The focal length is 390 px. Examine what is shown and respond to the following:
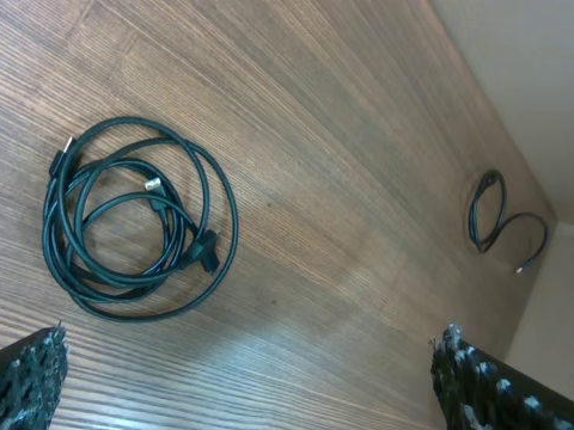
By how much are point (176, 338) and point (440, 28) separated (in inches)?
20.14

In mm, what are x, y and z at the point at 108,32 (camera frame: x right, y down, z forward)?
(-135, -138, 281)

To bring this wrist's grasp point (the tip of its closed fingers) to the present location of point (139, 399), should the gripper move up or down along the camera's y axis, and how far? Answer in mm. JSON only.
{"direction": "down", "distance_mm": 135}

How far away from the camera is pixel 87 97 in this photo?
0.28 m

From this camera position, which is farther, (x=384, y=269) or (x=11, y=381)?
(x=384, y=269)

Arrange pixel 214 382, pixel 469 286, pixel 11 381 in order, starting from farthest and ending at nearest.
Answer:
pixel 469 286
pixel 214 382
pixel 11 381

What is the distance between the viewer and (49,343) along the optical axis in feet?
0.27

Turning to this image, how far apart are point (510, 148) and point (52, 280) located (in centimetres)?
72.9

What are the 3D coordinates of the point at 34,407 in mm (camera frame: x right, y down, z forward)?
(-55, 42, 79)

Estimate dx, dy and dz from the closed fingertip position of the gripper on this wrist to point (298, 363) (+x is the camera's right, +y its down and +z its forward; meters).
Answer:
(0.022, 0.143, 0.368)

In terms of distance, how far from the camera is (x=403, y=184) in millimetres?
535

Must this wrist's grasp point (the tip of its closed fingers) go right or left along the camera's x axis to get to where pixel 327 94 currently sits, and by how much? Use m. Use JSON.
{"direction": "right", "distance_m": 0.052}

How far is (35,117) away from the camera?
0.850ft

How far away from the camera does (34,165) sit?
263 millimetres

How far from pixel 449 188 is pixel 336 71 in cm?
28.4

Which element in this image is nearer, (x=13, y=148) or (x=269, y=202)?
(x=13, y=148)

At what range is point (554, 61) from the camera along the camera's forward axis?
52.7cm

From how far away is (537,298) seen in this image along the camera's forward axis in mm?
881

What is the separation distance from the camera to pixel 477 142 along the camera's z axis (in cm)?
63.9

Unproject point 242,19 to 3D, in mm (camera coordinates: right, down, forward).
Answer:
(-41, -178, 350)

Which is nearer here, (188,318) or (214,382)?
(188,318)

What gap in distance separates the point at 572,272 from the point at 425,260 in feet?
1.57

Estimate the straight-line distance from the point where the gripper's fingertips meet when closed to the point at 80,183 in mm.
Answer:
246

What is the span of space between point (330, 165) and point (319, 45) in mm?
127

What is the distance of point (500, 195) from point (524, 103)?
16.7 centimetres

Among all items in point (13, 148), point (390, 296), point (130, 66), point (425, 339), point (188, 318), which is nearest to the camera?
point (13, 148)

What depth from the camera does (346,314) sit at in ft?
1.65
